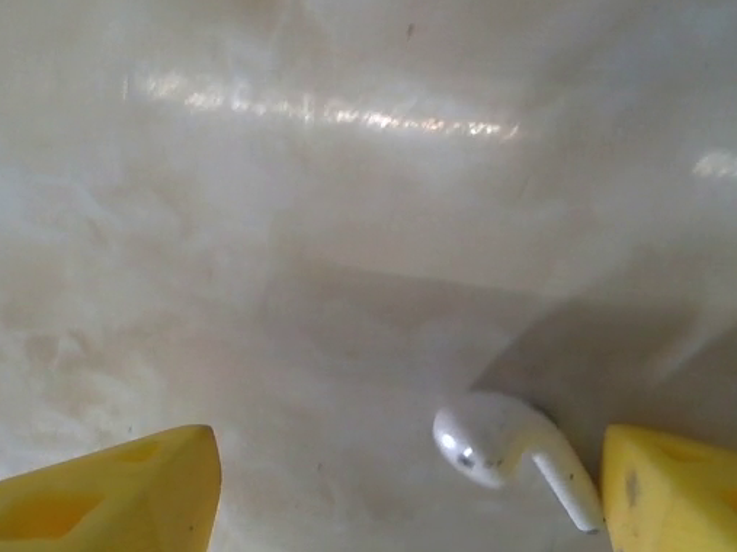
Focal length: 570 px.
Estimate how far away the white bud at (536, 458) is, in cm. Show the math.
Physical size ≈ 2.9 cm
Endpoints: (436, 414), (593, 484)
Apparent size = sqrt((593 - 436)^2 + (484 - 414)^2) = 172 px
Depth = focal length * physical size / apparent size = 570 * 2.9 / 172 = 9.6 cm
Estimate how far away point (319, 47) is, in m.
0.091
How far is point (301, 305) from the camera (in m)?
0.104
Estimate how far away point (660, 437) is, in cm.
8.3
